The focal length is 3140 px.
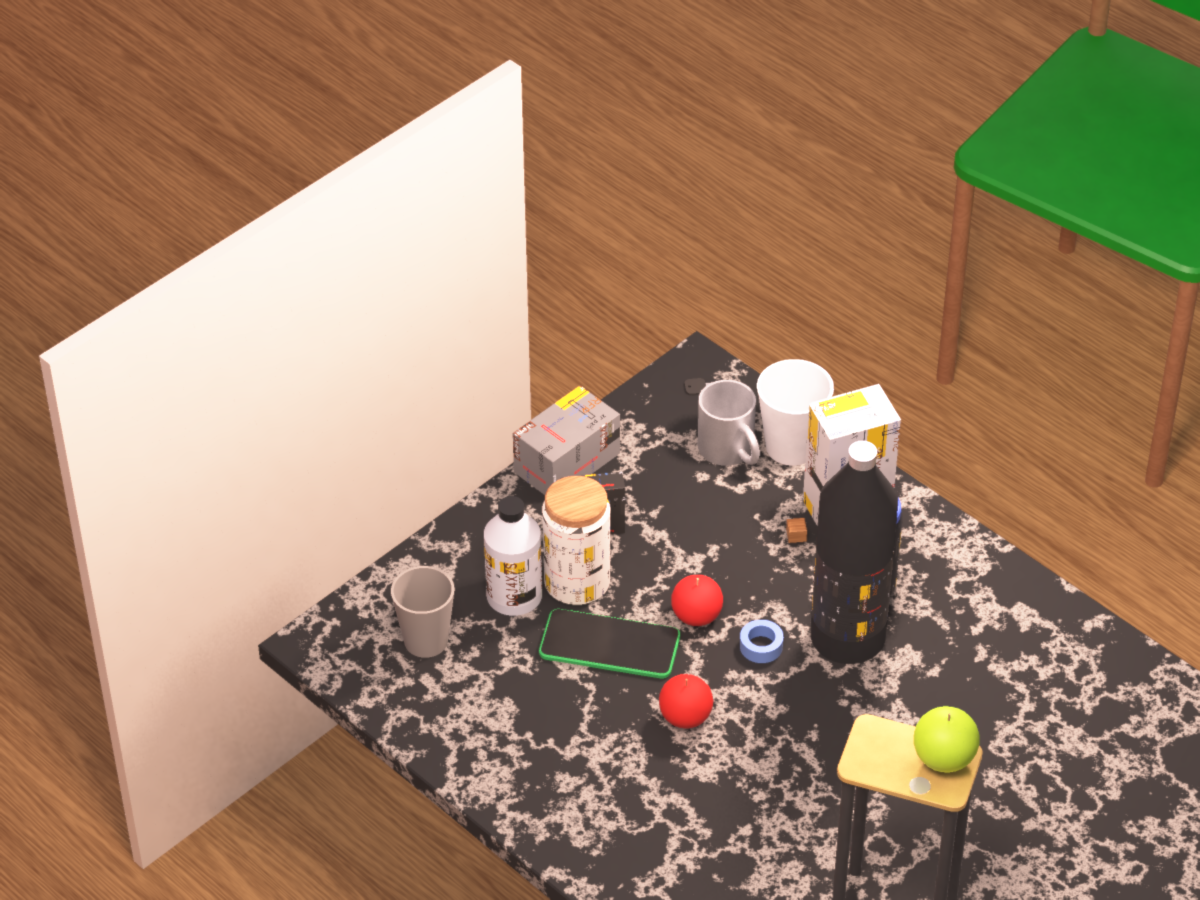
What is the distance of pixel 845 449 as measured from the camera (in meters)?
3.670

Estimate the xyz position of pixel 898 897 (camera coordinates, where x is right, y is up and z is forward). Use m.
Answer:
(0.324, -0.486, 3.404)

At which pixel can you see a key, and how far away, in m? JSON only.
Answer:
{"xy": [695, 386], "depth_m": 3.941}

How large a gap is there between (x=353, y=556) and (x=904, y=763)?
1.311m

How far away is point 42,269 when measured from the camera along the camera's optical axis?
17.047ft

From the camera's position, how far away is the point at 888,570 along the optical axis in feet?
11.627

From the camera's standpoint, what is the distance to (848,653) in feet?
11.869

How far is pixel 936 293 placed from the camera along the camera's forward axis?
202.62 inches

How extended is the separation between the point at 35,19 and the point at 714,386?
226.0 cm

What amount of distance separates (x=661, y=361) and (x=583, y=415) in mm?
204

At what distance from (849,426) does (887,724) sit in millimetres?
526

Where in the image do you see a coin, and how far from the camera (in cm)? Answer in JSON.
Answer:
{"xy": [919, 785], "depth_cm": 317.9}

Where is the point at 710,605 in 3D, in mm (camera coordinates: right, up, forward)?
(128, -180, 3637)

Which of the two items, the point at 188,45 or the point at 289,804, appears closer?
the point at 289,804

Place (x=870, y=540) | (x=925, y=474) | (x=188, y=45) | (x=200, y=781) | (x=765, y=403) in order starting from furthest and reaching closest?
(x=188, y=45) > (x=925, y=474) > (x=200, y=781) > (x=765, y=403) > (x=870, y=540)

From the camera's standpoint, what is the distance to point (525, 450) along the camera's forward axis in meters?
3.793

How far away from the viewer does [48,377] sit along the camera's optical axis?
3664 mm

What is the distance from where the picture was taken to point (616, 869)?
3.431 meters

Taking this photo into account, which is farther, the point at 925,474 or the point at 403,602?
the point at 925,474
